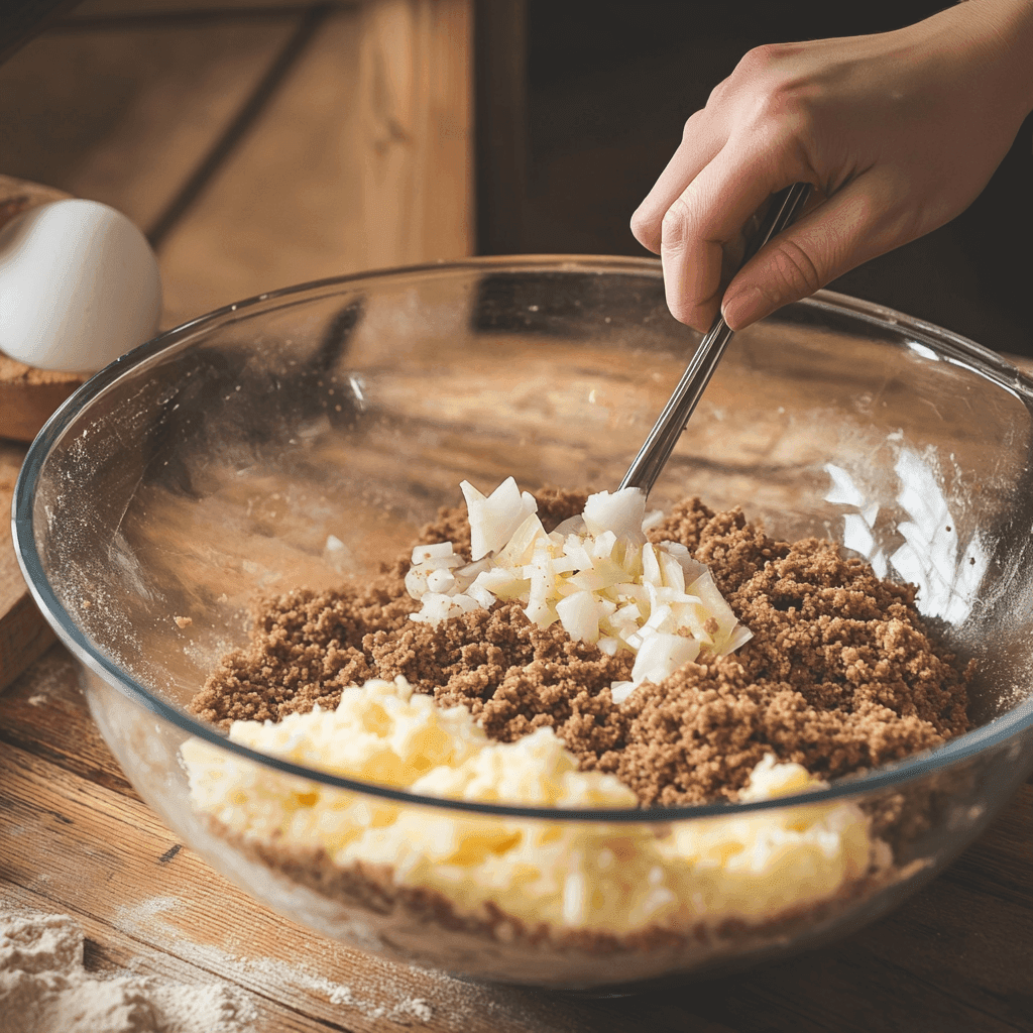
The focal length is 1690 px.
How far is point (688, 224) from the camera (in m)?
0.514
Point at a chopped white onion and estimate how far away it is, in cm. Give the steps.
Pixel: (582, 579)
Opposite edges: (418, 546), (749, 633)
Apparent size = √((749 - 418)² + (633 - 546)²) = 342 px
Physical size ≈ 10.4 cm
Depth = focal length × physical size / apparent size = 1690 × 10.4 / 342 = 51.4 cm
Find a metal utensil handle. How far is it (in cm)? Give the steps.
Pixel: (703, 356)
Opposite edges: (636, 486), (797, 183)
Apparent size = √((797 - 636)² + (486 - 183)²) = 343 px
Physical size ≈ 11.0 cm
Depth = focal length × physical size / apparent size = 1690 × 11.0 / 343 = 54.2 cm
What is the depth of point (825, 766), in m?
0.441
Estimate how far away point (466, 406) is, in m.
0.628
